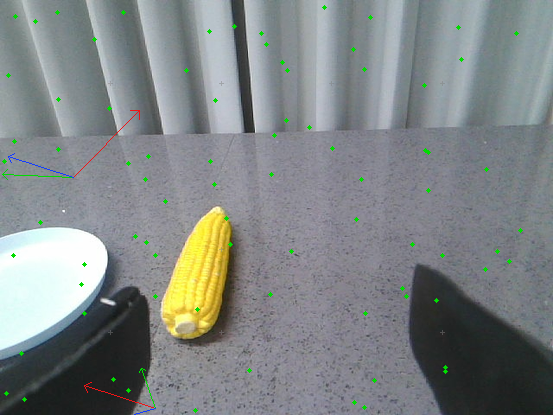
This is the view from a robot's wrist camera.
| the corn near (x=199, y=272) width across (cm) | 4.9 |
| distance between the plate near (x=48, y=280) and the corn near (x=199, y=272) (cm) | 18.2 |
